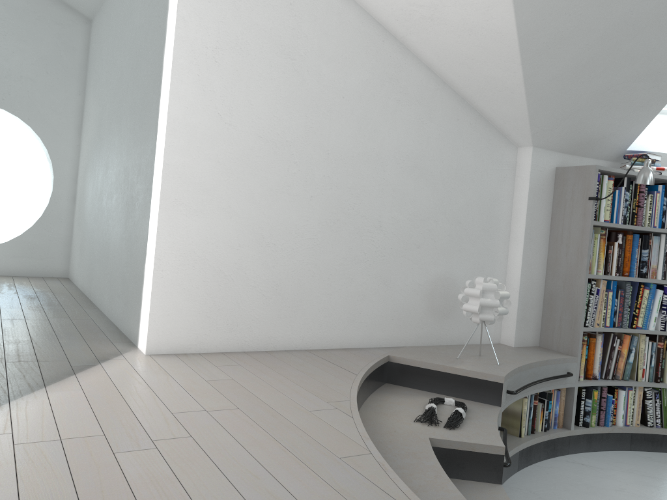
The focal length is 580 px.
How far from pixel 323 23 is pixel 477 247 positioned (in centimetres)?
189

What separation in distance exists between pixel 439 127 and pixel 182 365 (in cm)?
228

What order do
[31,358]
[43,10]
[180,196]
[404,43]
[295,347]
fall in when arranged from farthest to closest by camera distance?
[43,10] → [404,43] → [295,347] → [180,196] → [31,358]

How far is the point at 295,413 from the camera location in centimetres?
228

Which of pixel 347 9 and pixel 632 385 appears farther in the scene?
pixel 632 385

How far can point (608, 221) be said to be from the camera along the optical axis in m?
4.17

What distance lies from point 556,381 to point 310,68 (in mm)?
2650

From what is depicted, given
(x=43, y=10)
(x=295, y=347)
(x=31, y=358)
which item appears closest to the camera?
(x=31, y=358)

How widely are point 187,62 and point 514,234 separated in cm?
263

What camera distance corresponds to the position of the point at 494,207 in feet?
13.9

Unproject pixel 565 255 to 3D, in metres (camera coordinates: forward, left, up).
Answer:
(4.22, -1.70, -0.17)

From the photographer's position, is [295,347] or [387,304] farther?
[387,304]

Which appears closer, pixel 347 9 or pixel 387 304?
pixel 347 9

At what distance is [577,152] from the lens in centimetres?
441

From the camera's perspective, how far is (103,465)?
1661 millimetres

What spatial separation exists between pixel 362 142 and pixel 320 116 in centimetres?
33

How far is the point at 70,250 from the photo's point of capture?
5863 mm

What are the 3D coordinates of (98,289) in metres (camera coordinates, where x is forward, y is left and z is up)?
(4.32, 1.76, -0.42)

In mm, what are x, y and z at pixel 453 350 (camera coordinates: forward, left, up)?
(3886, -804, -794)

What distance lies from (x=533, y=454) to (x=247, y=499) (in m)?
2.86

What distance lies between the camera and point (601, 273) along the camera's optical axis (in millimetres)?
4175

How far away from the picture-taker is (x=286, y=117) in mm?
3340

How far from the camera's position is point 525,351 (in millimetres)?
4084
